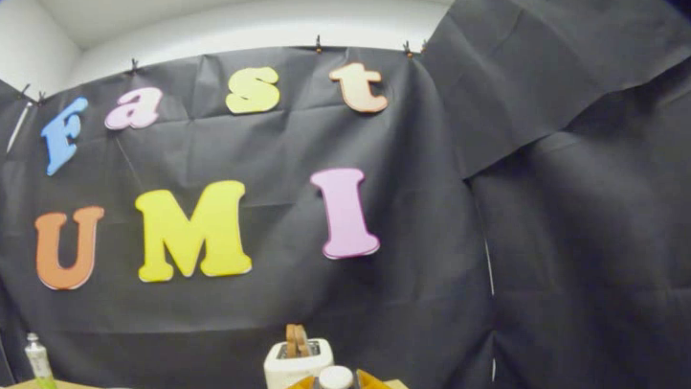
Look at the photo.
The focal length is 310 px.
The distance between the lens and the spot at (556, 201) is 0.605 m.
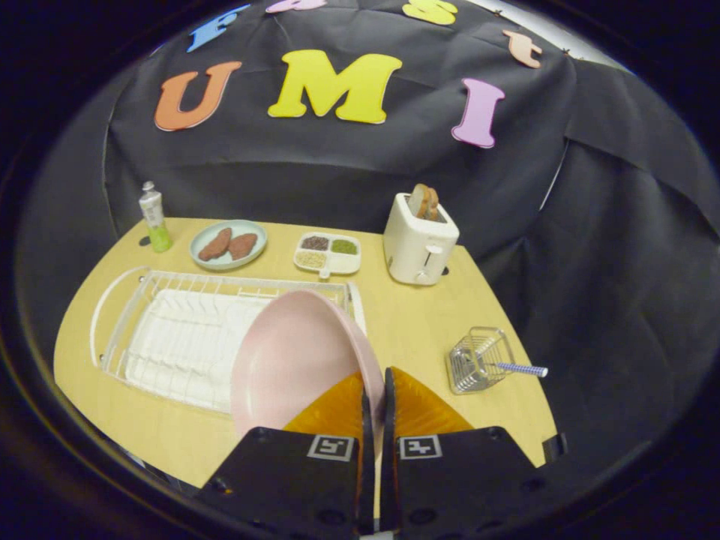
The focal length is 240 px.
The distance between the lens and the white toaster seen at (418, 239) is 0.483 m.
